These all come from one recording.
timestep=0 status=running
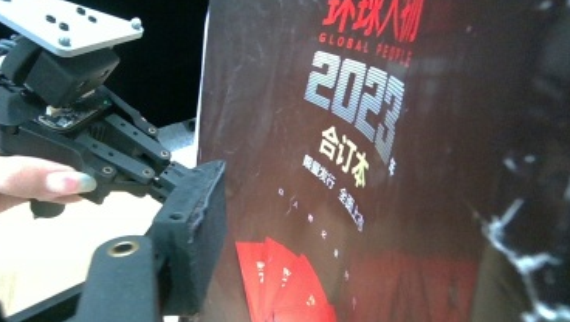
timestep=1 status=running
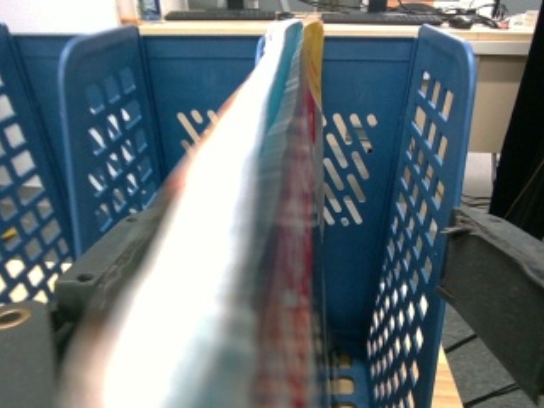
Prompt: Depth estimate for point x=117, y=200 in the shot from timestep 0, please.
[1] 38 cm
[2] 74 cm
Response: [1] 38 cm

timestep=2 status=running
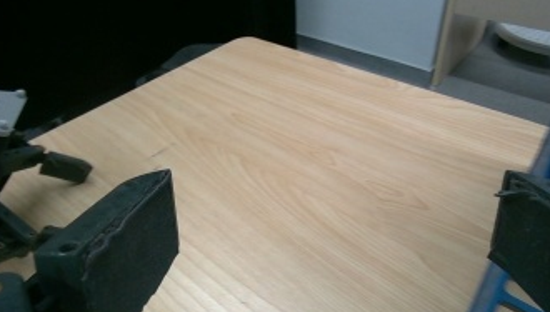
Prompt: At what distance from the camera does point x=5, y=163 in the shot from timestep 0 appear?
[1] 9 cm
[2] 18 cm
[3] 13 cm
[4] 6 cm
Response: [2] 18 cm

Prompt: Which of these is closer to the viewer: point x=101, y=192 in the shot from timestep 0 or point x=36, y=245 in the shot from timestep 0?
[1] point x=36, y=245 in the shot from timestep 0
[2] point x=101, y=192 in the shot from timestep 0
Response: [2] point x=101, y=192 in the shot from timestep 0

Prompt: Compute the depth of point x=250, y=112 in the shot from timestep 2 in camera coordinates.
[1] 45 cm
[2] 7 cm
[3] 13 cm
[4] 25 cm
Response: [1] 45 cm

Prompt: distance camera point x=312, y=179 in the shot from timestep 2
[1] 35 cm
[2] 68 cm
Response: [1] 35 cm

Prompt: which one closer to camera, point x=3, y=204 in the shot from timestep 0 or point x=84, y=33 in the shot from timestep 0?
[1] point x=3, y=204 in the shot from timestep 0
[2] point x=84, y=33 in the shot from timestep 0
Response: [2] point x=84, y=33 in the shot from timestep 0

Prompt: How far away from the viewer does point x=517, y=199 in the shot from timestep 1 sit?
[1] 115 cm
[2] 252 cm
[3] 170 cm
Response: [1] 115 cm

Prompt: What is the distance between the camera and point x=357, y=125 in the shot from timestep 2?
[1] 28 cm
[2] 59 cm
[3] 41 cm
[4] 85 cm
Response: [3] 41 cm

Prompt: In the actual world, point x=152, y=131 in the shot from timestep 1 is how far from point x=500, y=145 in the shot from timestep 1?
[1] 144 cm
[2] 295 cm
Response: [1] 144 cm

